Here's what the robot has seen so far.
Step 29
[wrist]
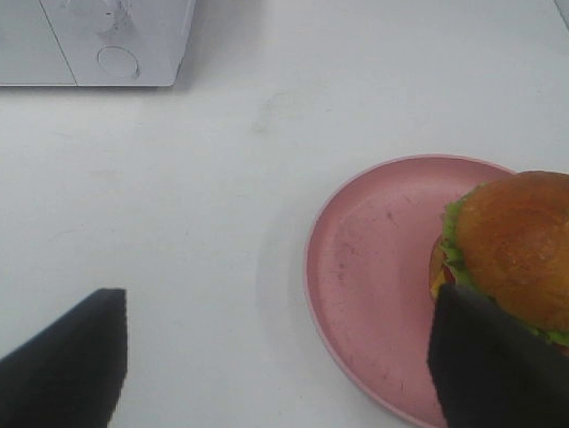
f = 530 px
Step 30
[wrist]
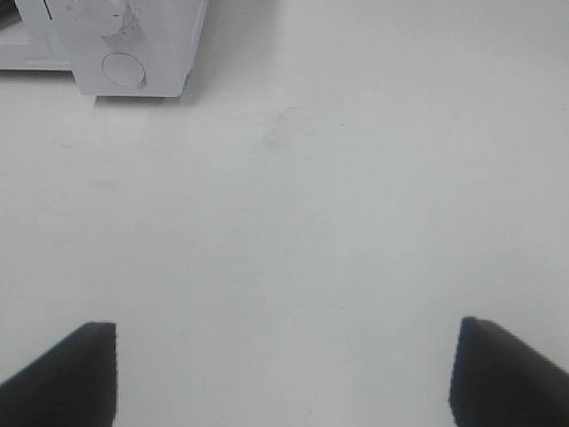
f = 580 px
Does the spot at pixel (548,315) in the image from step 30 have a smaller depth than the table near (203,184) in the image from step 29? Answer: yep
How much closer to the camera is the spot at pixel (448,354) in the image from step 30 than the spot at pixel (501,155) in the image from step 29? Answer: 9.6 centimetres
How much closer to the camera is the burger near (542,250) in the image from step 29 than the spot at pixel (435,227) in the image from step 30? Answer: 12.7 centimetres
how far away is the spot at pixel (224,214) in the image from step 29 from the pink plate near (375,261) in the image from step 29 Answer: approximately 12.5 centimetres
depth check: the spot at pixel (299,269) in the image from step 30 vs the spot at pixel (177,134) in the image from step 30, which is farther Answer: the spot at pixel (177,134) in the image from step 30
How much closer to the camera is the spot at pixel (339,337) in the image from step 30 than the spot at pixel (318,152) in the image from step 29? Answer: 9.2 centimetres
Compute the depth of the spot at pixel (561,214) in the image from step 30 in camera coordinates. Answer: approximately 44.3 centimetres
